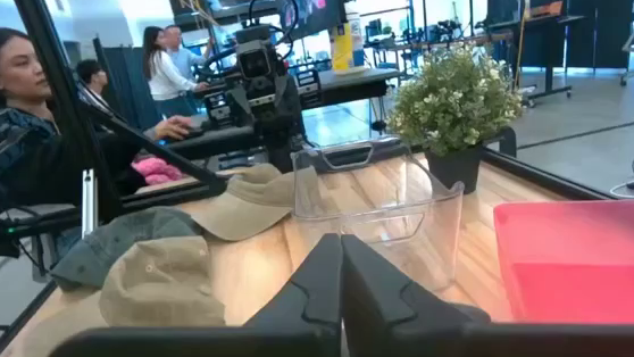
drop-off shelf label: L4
Question: Order the potted plant at (457,99) and the spot at pixel (368,331) by distance to the camera: which is closest?
Answer: The spot at pixel (368,331), I think.

Question: Distance, the potted plant at (457,99) to the spot at pixel (109,25)? [meters]
Answer: Around 4.78 m.

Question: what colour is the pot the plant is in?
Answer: black

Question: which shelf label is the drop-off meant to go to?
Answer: shelf L4

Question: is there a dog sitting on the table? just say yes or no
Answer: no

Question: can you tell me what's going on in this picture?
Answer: a gripper is over a wooden table with some caps, a see-through bin, a pink container and a potted plant, with people and robot gear in the background.

Question: How much farther than the spot at pixel (347,242) is the spot at pixel (109,25) from the camera? [meters]
Answer: 4.08 m more distance.

